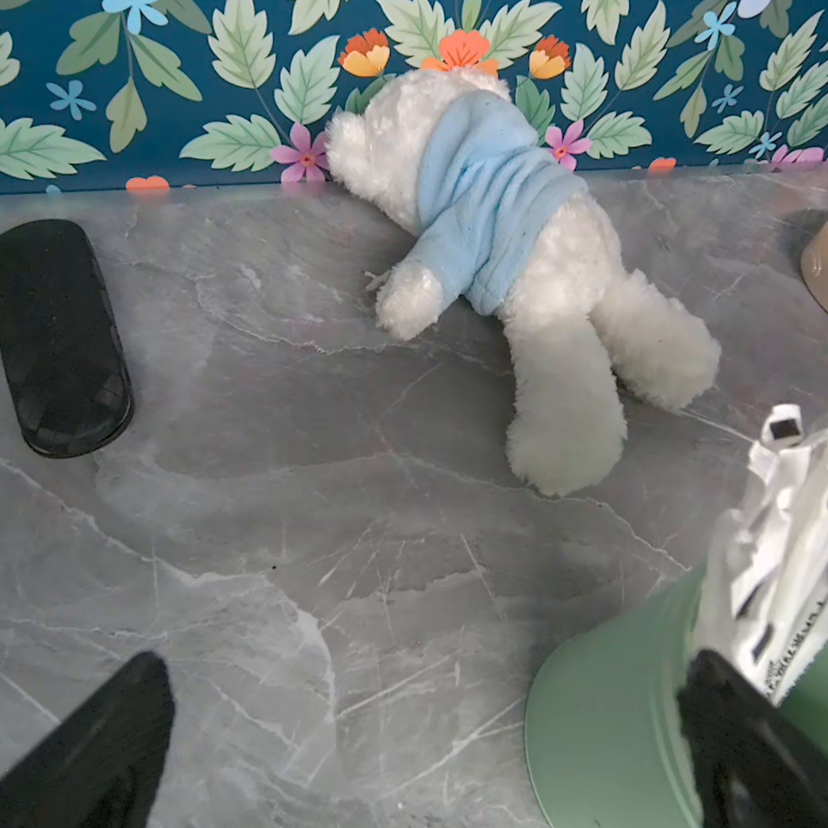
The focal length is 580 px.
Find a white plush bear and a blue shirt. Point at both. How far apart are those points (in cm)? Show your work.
White plush bear: pixel (444, 157), depth: about 38.1 cm
Blue shirt: pixel (496, 186), depth: about 37.0 cm
Difference across the image: about 3.9 cm
Depth difference = 38.1 - 37.0 = 1.1 cm
Distance = sqrt(difference across the image^2 + depth difference^2) = sqrt(3.9^2 + 1.1^2) = 4.1 cm
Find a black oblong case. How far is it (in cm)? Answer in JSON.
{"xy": [48, 297], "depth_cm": 35.3}
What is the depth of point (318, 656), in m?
0.30
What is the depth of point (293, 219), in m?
0.47
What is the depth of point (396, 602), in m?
0.33
